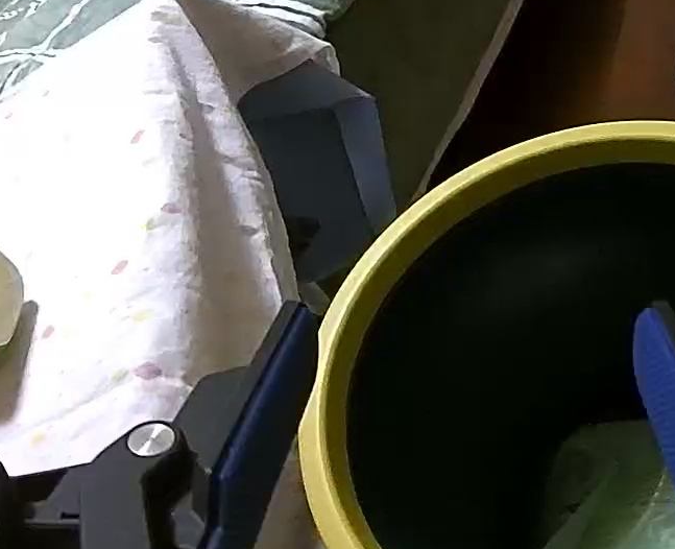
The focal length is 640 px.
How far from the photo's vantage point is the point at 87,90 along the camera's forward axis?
0.392 meters

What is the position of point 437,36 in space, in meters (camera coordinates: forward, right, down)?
(0.965, 0.154, -0.380)

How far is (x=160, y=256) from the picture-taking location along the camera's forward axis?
280 millimetres

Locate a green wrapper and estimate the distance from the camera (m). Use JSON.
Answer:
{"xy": [622, 502], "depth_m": 0.354}

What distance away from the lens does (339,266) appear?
0.651 meters

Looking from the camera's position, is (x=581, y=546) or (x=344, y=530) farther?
(x=581, y=546)

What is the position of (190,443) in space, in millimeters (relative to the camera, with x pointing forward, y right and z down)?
(84, -21, 23)

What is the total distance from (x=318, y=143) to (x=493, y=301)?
0.968 ft

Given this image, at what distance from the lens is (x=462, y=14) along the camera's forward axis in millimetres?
1015

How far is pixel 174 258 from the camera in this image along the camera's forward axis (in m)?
0.279

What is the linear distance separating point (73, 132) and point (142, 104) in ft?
0.202

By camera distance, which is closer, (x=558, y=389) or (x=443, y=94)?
(x=558, y=389)

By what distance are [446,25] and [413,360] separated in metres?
0.824

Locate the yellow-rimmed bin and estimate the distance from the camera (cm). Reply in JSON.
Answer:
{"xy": [613, 389], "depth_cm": 36.7}

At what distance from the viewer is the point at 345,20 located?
789mm

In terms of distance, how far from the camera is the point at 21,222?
0.357 metres

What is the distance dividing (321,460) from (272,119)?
13.74 inches

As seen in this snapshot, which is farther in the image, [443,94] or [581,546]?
[443,94]

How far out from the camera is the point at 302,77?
0.496m
